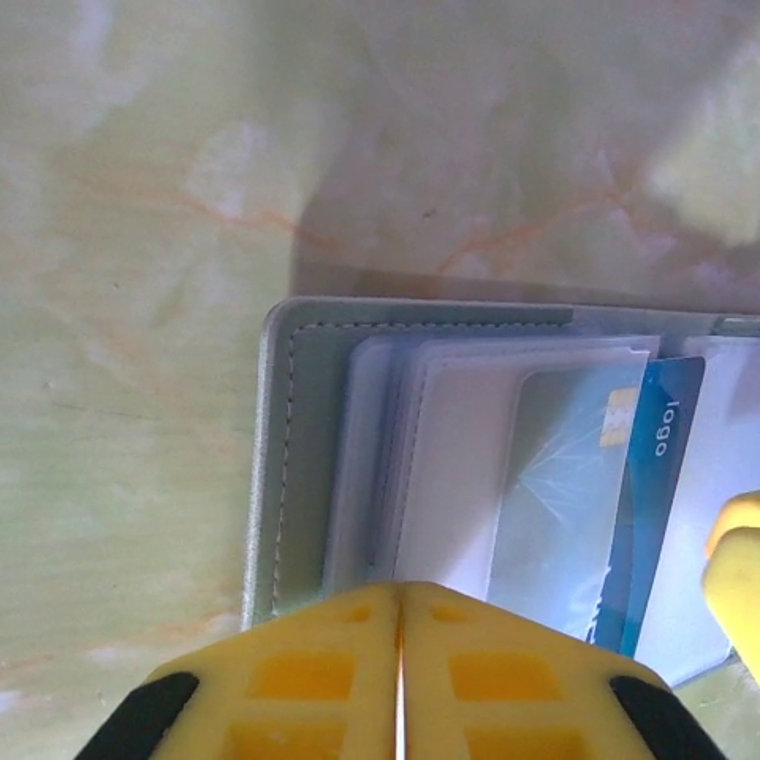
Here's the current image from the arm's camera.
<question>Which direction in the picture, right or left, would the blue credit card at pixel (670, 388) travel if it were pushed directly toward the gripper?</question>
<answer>Left.</answer>
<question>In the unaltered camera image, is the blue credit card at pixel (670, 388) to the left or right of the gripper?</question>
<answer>Right.</answer>
